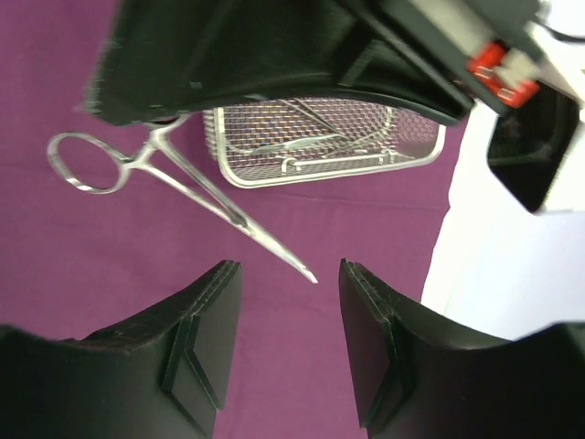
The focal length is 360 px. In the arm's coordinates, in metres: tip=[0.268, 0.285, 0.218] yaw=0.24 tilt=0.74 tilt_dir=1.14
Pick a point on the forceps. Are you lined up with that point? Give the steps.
Forceps: at (183, 178)
Going straight down, the gripper lands at: (171, 175)
Error right in the image ≈ 0.010 m
Error up in the image ≈ -0.005 m
Image right, in the arm's axes = (cos(yaw), sin(yaw)) = (cos(0.24), sin(0.24)) = (0.971, 0.238)
Image up, in the arm's axes = (-sin(yaw), cos(yaw)) = (-0.238, 0.971)
Move = error right × image right + error up × image up = 0.010 × (0.971, 0.238) + (-0.005) × (-0.238, 0.971) = (0.011, -0.002) m
New position = tip + move = (0.268, 0.285) + (0.011, -0.002) = (0.279, 0.283) m
Length of the move = √(0.011² + (-0.002)²) = 0.011 m
Lined up (within 0.02 m)? 0.011 < 0.02, so yes
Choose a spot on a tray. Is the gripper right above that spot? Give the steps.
Tray: at (416, 157)
Going straight down, the gripper lands at: (171, 175)
Error right in the image ≈ 0.245 m
Error up in the image ≈ 0.008 m
Image right, in the arm's axes = (cos(yaw), sin(yaw)) = (cos(0.24), sin(0.24)) = (0.971, 0.238)
Image up, in the arm's axes = (-sin(yaw), cos(yaw)) = (-0.238, 0.971)
Move = error right × image right + error up × image up = 0.245 × (0.971, 0.238) + 0.008 × (-0.238, 0.971) = (0.236, 0.066) m
New position = tip + move = (0.268, 0.285) + (0.236, 0.066) = (0.504, 0.351) m
Length of the move = √(0.236² + 0.066²) = 0.245 m
Lined up (within 0.02 m)? 0.245 ≥ 0.02, so no
